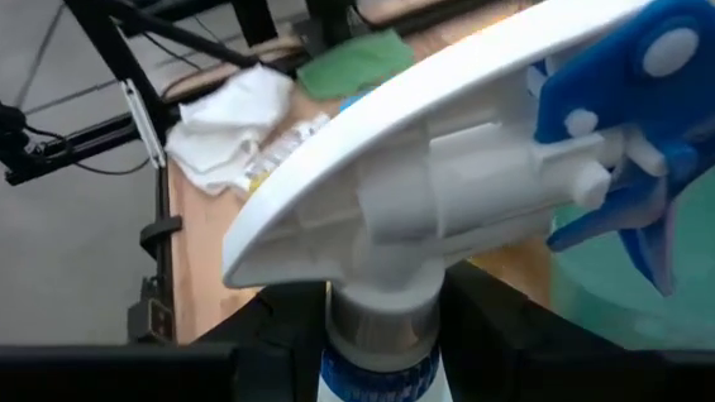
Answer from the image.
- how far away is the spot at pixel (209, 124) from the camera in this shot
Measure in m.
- The depth is 0.660 m.
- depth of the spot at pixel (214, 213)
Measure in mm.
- It's roughly 573 mm from the lens.
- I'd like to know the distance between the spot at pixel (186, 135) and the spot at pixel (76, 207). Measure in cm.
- Somewhere around 177.7 cm.
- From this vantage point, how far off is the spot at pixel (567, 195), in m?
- The camera is 0.072 m from the spot at pixel (567, 195).
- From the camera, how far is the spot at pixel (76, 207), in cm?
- 202.9 cm, roughly.
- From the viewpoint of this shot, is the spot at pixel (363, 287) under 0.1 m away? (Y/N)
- Y.
